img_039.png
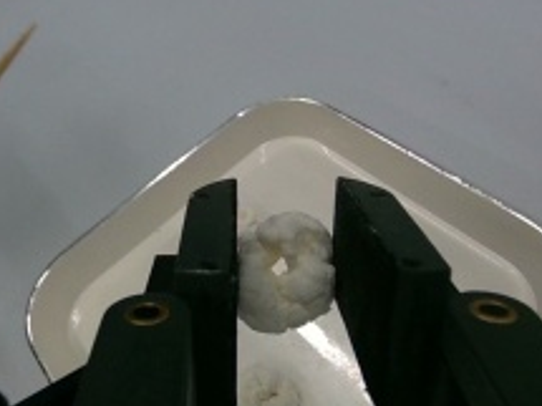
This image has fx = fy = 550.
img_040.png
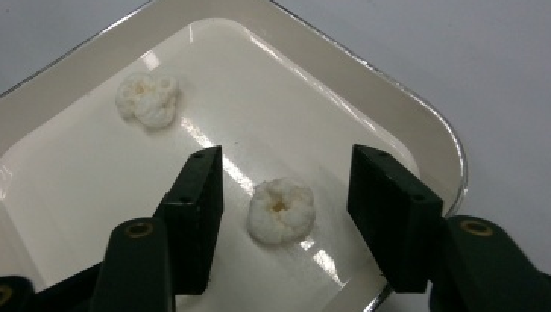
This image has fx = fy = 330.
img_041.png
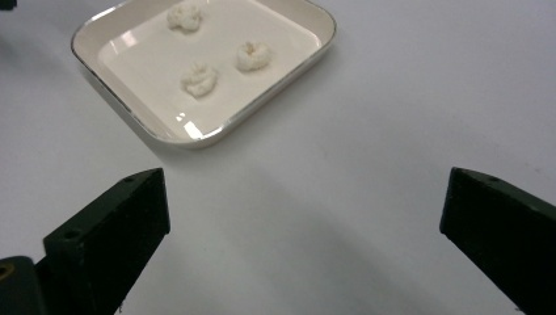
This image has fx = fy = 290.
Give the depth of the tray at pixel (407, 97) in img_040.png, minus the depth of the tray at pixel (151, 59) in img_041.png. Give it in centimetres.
-9 centimeters.
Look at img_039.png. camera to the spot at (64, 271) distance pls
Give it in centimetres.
About 22 centimeters.
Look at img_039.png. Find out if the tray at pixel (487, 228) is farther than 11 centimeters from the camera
Yes.
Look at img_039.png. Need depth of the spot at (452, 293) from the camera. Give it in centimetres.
About 7 centimeters.
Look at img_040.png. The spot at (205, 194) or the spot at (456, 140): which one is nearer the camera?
The spot at (205, 194).
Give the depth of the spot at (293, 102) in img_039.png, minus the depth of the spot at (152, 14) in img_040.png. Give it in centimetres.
9 centimeters.
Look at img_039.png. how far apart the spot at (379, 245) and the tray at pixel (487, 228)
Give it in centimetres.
About 12 centimeters.
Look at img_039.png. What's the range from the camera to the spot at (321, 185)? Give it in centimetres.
About 23 centimeters.
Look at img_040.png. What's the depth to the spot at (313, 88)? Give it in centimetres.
About 14 centimeters.
